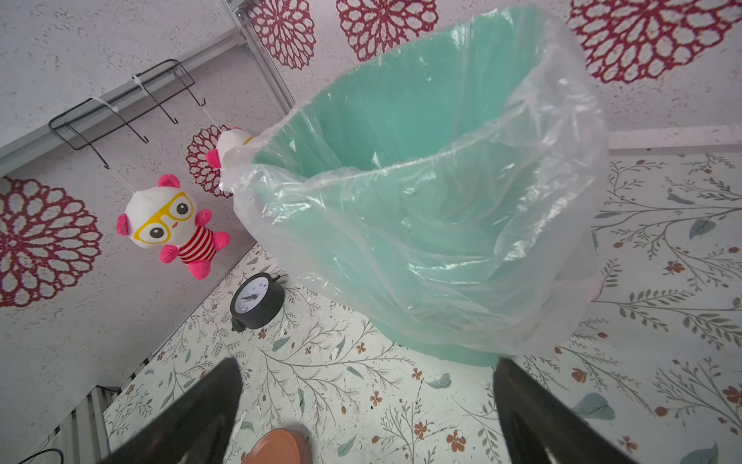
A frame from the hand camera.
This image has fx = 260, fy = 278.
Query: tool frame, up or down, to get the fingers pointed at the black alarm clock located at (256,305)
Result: The gripper should go down.
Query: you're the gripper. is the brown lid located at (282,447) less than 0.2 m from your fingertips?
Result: no
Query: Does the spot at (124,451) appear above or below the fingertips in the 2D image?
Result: In the 2D image, the spot at (124,451) is below the fingertips.
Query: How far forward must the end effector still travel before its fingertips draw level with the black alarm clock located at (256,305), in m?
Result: Still 0.277 m.
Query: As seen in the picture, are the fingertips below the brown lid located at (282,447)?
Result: No.
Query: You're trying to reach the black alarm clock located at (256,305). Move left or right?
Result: Left for the black alarm clock located at (256,305).
